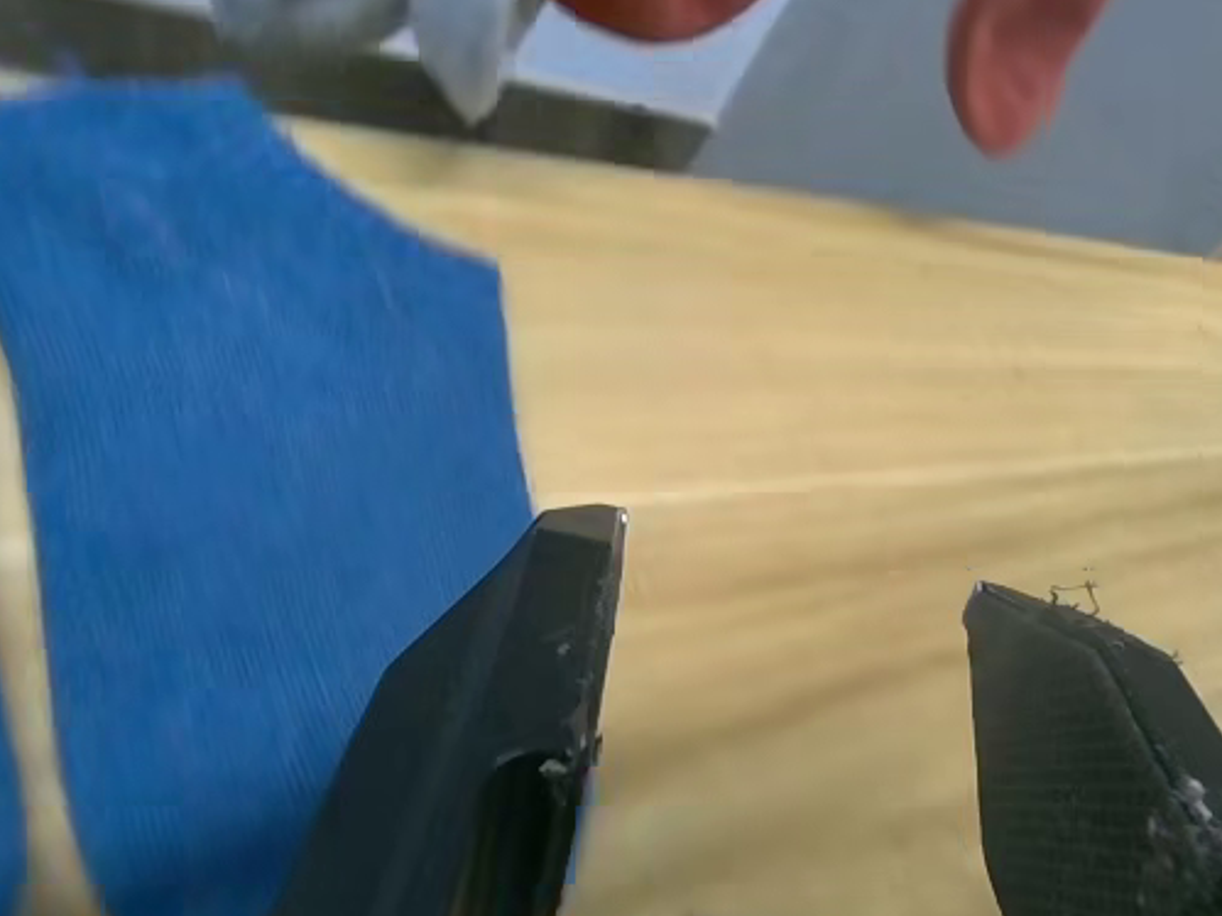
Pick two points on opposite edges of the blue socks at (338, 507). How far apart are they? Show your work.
Actual size: about 8.7 cm
Edges: (41, 563), (522, 473)
Size in pixels = sqrt((522 - 41)^2 + (563 - 473)^2) = 489 px
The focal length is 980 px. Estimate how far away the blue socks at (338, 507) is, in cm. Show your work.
Distance = focal length * actual size / size in pixels = 980 * 8.7 / 489 = 17.4 cm
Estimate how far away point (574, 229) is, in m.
0.26
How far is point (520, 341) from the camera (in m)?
0.24
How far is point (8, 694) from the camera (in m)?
0.15
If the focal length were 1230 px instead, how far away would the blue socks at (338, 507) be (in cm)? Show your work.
Distance = focal length * actual size / size in pixels = 1230 * 8.7 / 489 = 21.9 cm
